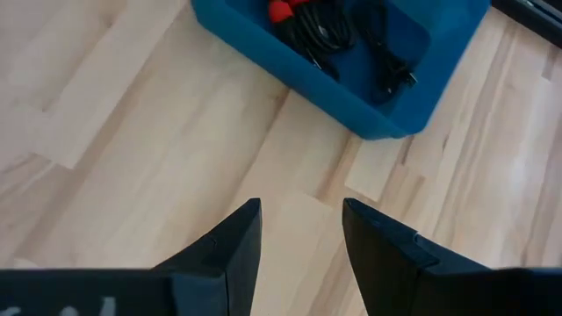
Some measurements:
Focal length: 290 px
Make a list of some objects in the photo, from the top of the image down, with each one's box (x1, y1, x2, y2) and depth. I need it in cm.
blue plastic bin: [192, 0, 489, 140]; 34.4 cm
coiled black cable: [276, 0, 355, 80]; 28.2 cm

